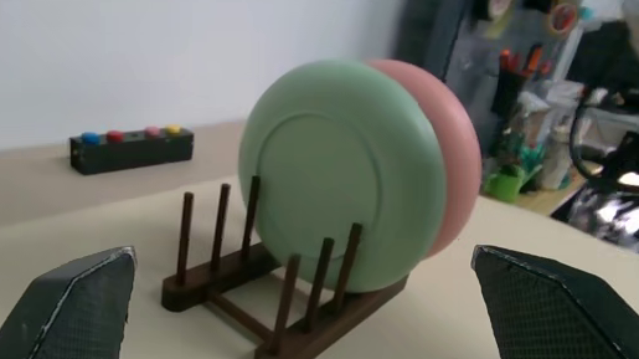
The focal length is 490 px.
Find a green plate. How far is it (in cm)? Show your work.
Location: (340, 147)
Edge pixels: (299, 67), (386, 285)
Size in pixels = √((386 - 299)² + (285 - 67)²) = 235 px
Real size ≈ 18.0 cm
Depth = focal length · real size / size in pixels = 490 · 18.0 / 235 = 37.5 cm
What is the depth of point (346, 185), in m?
0.363
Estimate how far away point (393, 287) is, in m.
0.455
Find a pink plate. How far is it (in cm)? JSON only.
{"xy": [453, 128], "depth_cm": 38.0}
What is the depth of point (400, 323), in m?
0.427
